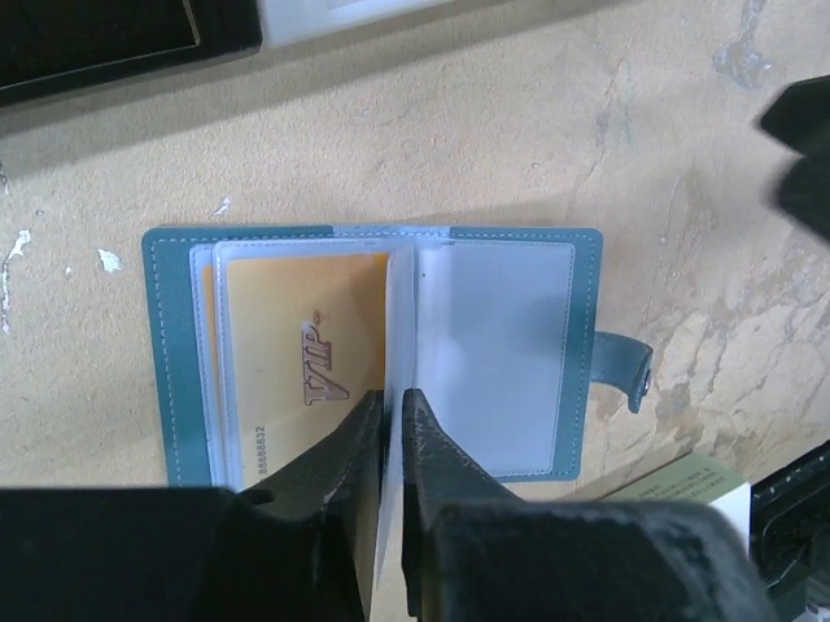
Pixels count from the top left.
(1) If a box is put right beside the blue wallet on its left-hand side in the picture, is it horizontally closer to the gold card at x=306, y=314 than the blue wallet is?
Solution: yes
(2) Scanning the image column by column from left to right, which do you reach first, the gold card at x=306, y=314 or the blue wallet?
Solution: the gold card
